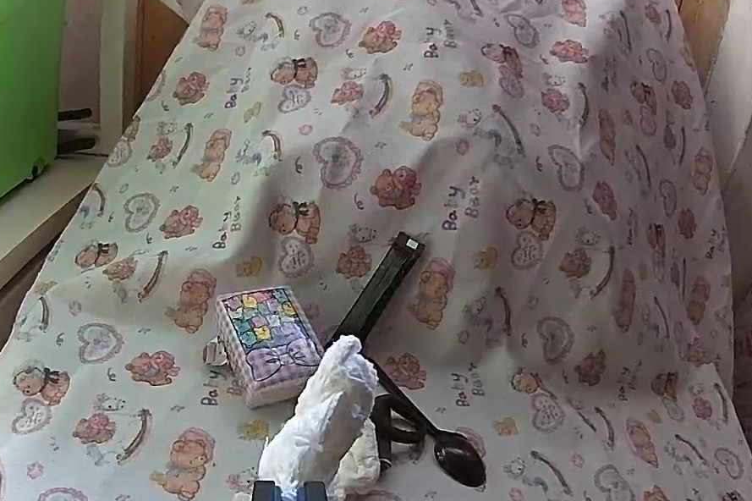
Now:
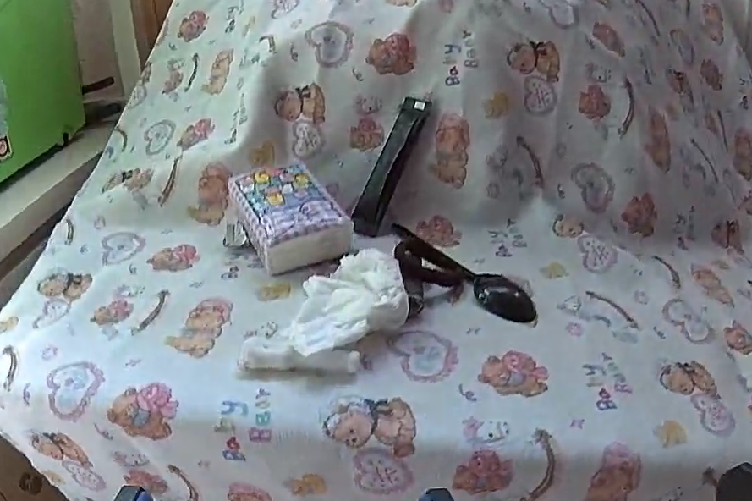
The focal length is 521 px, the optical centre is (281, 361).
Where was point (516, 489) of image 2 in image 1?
out of view
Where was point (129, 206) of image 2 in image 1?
[108, 297]
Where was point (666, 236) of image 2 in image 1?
[610, 386]
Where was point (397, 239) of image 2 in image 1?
hidden
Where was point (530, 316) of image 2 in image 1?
[480, 479]
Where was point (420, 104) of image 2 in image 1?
[413, 243]
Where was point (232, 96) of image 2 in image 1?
[224, 189]
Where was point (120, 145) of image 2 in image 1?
[97, 207]
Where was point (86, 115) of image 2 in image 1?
[58, 145]
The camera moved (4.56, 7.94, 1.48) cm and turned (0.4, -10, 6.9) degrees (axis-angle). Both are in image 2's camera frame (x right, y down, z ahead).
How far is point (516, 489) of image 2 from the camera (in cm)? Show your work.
In image 1: out of view, so can't triangulate
Depth by eye ≈ 19.6 cm
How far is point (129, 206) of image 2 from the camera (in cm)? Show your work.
In image 1: (108, 297)
Lens distortion: too large to triangulate
Depth by eye ≈ 35.1 cm
